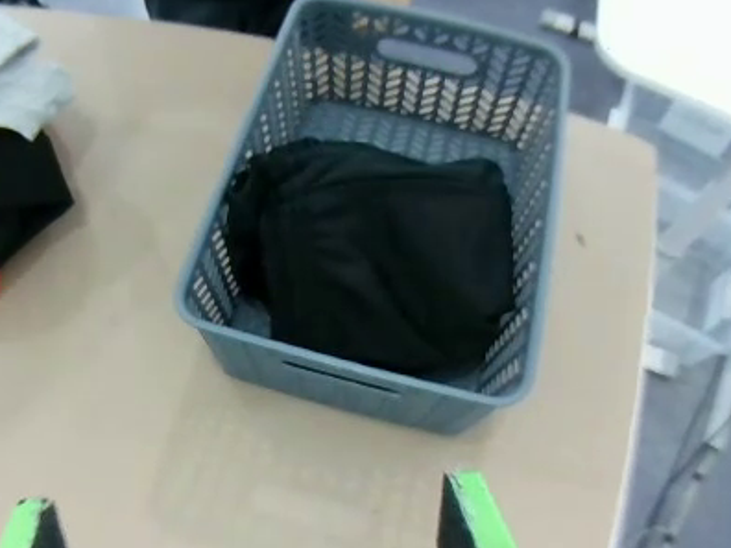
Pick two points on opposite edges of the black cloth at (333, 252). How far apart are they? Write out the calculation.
Physical size ≈ 19.4 cm
Edge pixels: (228, 240), (512, 274)
Size in pixels = √((512 − 228)² + (274 − 240)²) = 286 px
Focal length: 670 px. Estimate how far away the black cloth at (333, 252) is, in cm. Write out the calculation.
Distance from the camera = focal length × physical size / size in pixels = 670 × 19.4 / 286 = 45.4 cm
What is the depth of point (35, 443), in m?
0.503
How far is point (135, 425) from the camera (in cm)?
50.5
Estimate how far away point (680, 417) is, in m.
1.359
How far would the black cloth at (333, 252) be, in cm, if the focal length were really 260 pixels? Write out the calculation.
Distance from the camera = focal length × physical size / size in pixels = 260 × 19.4 / 286 = 17.6 cm
